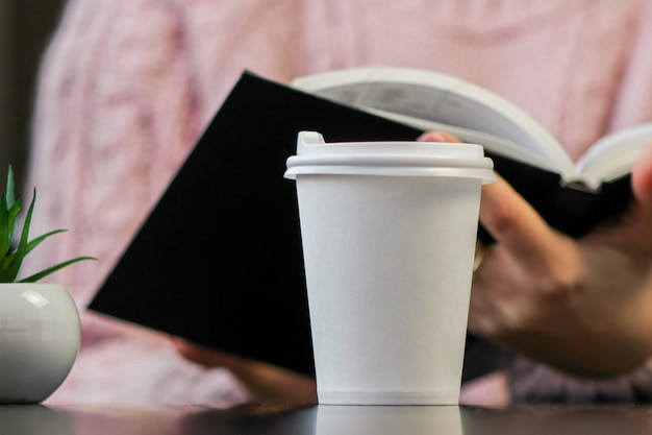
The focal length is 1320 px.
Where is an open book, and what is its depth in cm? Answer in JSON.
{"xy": [255, 219], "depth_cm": 65.8}
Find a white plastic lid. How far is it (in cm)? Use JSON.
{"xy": [389, 159], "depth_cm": 50.9}
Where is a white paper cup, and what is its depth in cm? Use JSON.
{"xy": [387, 265], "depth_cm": 51.5}
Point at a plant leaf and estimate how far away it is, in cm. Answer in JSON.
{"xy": [53, 269], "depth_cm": 56.8}
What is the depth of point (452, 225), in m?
0.521
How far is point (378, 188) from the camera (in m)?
0.515
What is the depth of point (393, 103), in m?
0.709
